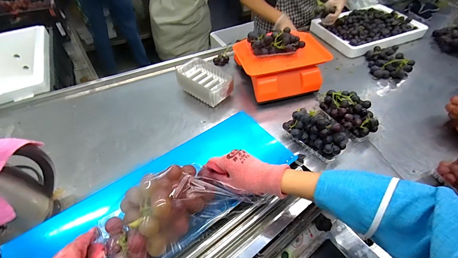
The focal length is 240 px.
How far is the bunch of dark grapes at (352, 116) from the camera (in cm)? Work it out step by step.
Endpoints: (328, 90), (376, 131)
Physical size ~ 19.3 cm
Apparent size = sqrt((376 - 328)**2 + (131 - 90)**2) = 63 px
Depth = focal length * physical size / apparent size = 240 * 19.3 / 63 = 73.5 cm
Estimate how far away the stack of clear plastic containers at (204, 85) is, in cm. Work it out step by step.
Endpoints: (179, 65), (229, 95)
Physical size ~ 20.5 cm
Apparent size = sqrt((229 - 179)**2 + (95 - 65)**2) = 58 px
Depth = focal length * physical size / apparent size = 240 * 20.5 / 58 = 84.8 cm
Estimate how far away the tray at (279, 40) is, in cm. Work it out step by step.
Endpoints: (250, 46), (303, 41)
Physical size ~ 17.8 cm
Apparent size = sqrt((303 - 250)**2 + (46 - 41)**2) = 53 px
Depth = focal length * physical size / apparent size = 240 * 17.8 / 53 = 80.6 cm
